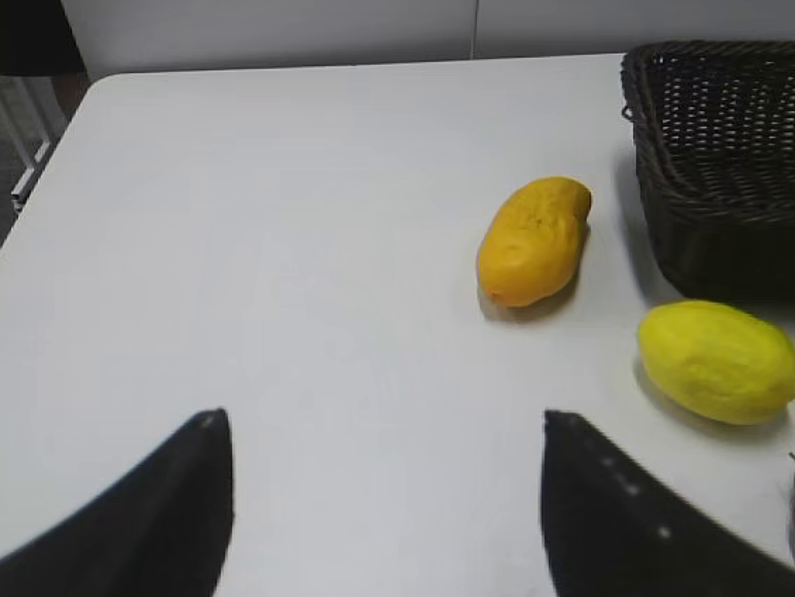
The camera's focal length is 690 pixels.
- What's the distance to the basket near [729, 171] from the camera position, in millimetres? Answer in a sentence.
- Measured from the camera, the basket near [729, 171] is 558 millimetres away.
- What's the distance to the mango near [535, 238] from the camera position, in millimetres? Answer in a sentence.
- Measured from the camera, the mango near [535, 238] is 446 millimetres away.
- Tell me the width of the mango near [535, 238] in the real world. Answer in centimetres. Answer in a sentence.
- To fit around the mango near [535, 238], the fingers should spread 6.3 centimetres.
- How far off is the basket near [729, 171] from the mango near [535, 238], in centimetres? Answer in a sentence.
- As the crow flies, the mango near [535, 238] to the basket near [729, 171] is 22.1 centimetres.
